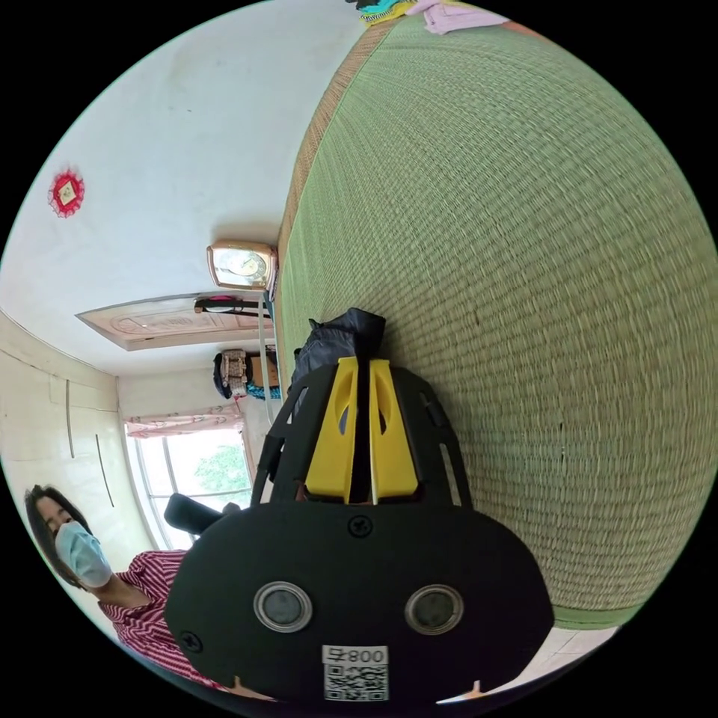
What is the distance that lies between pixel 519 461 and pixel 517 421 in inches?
0.98

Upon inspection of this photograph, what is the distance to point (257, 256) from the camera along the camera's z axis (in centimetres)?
101.9

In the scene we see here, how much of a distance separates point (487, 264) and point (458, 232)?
0.04m

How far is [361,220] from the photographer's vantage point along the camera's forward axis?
0.803ft

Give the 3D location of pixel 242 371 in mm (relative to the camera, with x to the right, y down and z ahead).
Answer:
(-1534, 73, 2412)

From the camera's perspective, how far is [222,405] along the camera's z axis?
287.7cm

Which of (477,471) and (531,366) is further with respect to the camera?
(477,471)

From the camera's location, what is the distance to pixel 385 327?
22.1 cm

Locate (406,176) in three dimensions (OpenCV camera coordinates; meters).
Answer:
(0.043, -0.189, 0.159)

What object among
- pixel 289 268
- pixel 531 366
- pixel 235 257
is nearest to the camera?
pixel 531 366

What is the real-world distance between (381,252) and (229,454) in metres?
3.90

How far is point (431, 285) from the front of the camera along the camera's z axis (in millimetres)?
160

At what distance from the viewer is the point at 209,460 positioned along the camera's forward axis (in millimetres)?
2782

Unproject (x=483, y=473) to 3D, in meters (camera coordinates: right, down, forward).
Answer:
(0.084, 0.075, 0.123)

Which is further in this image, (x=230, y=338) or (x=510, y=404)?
(x=230, y=338)

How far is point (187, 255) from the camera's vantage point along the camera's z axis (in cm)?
86.9

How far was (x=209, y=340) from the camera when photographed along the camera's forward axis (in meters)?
2.08

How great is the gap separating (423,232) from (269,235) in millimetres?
1156

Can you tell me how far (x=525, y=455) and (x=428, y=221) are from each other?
18.7 cm

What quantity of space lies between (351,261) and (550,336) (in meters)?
0.26

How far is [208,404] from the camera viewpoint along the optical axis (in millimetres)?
2781

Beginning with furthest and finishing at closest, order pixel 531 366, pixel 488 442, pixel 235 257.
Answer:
pixel 235 257 > pixel 488 442 > pixel 531 366

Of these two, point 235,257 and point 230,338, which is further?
point 230,338
